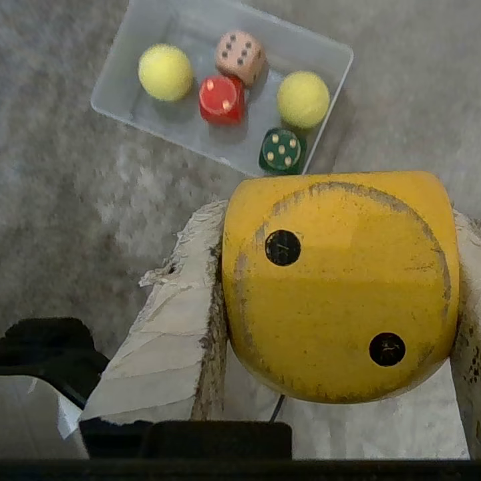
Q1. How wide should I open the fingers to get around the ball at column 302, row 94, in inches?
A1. 2.4 in

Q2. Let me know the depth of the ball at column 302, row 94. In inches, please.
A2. 19.8 in

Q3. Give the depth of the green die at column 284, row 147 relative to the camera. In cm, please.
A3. 50.8 cm

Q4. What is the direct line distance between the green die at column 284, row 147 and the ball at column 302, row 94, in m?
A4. 0.066 m

